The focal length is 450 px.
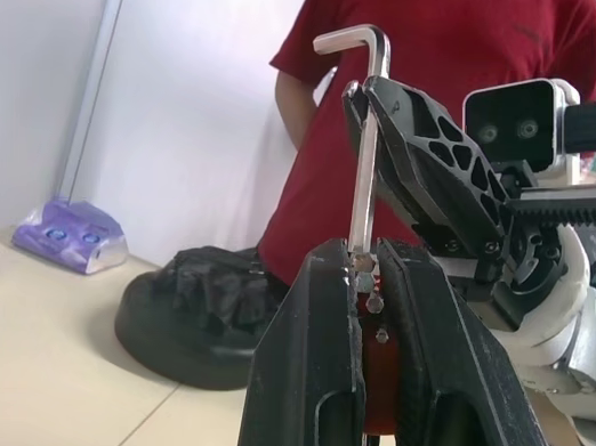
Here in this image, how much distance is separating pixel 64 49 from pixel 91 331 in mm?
612

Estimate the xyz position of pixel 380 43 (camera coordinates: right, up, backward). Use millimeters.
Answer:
(25, 53, -132)

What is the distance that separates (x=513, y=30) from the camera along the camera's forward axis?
0.597 meters

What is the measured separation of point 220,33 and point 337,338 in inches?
39.59

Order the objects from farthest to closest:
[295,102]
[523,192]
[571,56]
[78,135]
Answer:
[78,135]
[295,102]
[571,56]
[523,192]

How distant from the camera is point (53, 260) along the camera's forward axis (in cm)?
61.3

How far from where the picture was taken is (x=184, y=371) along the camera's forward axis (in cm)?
45.2

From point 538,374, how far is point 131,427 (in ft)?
1.052

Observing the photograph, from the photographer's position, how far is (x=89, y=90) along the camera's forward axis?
3.092 ft

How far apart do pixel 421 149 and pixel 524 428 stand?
0.070 metres

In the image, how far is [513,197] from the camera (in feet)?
0.514

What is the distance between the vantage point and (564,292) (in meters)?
0.156

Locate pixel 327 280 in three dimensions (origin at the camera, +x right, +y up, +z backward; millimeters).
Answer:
(5, -9, -74)

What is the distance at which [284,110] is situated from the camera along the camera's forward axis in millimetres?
781

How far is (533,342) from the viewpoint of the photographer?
0.177m

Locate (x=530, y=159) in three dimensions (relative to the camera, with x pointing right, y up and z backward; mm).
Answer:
(99, 27, -187)

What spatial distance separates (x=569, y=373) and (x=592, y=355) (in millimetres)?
14

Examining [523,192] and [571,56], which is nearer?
[523,192]

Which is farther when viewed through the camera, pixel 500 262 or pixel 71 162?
pixel 71 162

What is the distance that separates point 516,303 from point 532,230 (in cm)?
2.6

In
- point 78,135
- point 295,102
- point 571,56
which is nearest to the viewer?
point 571,56

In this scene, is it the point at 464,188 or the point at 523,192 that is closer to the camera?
the point at 464,188

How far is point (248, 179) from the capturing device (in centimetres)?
104.8
